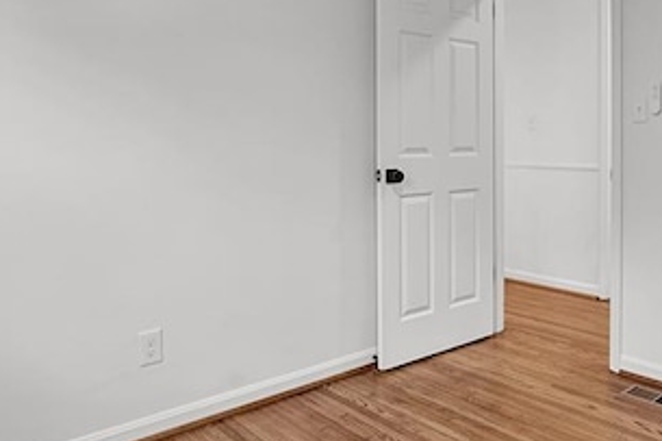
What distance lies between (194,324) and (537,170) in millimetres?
2973

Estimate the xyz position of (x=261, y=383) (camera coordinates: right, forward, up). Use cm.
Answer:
(-26, 299, -68)

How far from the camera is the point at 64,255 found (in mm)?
2498

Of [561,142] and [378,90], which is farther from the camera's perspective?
[561,142]

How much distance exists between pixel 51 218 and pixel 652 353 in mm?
2473

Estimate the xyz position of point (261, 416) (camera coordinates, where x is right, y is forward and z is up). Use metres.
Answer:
(-0.25, 2.87, -0.78)

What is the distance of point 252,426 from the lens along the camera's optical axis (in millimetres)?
2777

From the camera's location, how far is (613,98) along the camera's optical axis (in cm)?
283

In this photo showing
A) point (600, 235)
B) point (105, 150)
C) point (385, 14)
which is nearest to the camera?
point (105, 150)

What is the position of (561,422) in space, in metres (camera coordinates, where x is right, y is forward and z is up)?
(0.91, 2.54, -0.79)

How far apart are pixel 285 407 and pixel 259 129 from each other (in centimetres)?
117

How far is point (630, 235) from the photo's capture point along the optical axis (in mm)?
2830

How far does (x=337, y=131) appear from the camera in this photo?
3071mm

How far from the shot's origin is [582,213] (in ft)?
14.5

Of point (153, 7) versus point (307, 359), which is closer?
point (153, 7)

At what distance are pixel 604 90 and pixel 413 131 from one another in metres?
1.85

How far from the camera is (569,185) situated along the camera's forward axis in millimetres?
4539

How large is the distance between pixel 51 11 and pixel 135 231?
2.65 ft

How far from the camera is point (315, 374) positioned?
3128 millimetres

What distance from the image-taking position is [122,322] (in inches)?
104

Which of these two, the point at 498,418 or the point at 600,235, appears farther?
the point at 600,235

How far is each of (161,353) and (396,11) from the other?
177cm

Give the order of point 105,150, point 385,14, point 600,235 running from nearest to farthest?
point 105,150 → point 385,14 → point 600,235
